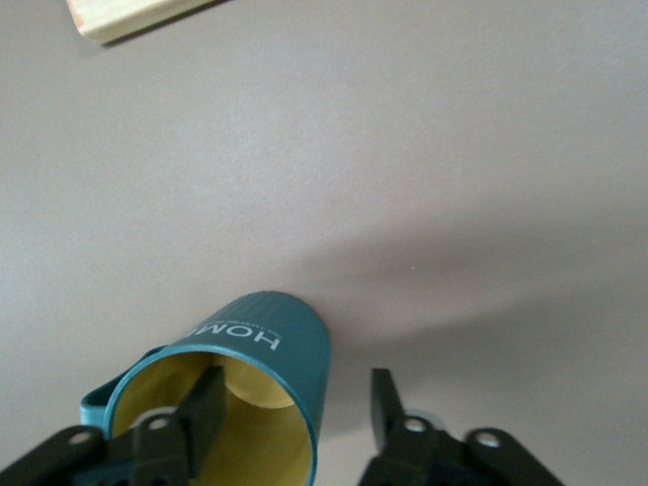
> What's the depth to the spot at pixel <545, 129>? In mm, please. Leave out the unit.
210
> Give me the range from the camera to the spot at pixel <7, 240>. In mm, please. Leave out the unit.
249
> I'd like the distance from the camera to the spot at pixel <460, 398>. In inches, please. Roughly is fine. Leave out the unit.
9
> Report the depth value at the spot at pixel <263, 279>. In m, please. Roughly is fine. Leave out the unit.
0.23
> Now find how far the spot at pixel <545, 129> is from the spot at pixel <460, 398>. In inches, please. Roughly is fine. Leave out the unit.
6
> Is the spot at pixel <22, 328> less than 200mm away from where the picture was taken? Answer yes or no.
no
